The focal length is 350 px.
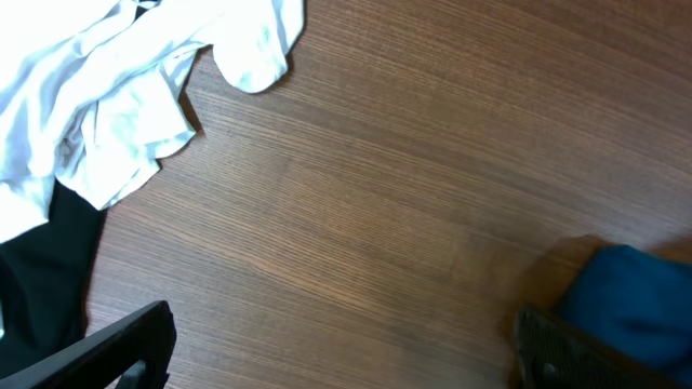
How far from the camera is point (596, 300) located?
0.914ft

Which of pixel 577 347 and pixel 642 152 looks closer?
pixel 577 347

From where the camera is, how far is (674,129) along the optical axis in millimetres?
299

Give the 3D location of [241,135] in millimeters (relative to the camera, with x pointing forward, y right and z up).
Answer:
(287, -86, 49)

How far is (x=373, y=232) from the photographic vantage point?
29.8cm

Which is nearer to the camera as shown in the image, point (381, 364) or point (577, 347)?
point (577, 347)

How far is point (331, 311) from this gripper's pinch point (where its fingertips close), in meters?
0.218

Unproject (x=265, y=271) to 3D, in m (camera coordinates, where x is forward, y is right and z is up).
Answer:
(0.297, -0.069, -0.065)

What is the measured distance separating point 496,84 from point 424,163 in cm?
8.9

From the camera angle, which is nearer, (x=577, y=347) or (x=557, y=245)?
(x=577, y=347)

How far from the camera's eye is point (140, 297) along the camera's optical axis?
11.63 inches

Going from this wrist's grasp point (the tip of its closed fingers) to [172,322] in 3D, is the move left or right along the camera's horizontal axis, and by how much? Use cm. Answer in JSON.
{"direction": "left", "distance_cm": 4.6}

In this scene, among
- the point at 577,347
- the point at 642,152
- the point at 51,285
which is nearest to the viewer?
the point at 577,347

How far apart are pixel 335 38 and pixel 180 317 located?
10.52 inches

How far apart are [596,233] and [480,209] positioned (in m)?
0.107

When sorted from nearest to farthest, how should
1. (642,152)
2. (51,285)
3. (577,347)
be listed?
(577,347), (51,285), (642,152)

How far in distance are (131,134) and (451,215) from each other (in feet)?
0.863

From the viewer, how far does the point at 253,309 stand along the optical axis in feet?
0.984

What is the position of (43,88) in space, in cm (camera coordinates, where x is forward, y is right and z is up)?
(25.0, -21.8, 7.7)

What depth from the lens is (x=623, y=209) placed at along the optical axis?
30.4cm

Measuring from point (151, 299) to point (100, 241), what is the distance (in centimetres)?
6.5

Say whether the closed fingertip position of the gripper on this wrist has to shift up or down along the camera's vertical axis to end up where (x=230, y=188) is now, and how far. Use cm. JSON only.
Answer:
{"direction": "up", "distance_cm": 3.9}

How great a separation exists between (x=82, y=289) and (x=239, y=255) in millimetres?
134

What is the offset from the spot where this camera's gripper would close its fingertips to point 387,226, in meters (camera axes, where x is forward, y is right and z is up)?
(0.202, 0.035, 0.007)

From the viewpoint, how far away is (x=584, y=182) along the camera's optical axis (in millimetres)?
301

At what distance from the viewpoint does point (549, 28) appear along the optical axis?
0.287 meters

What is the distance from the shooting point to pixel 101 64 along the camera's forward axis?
254 mm
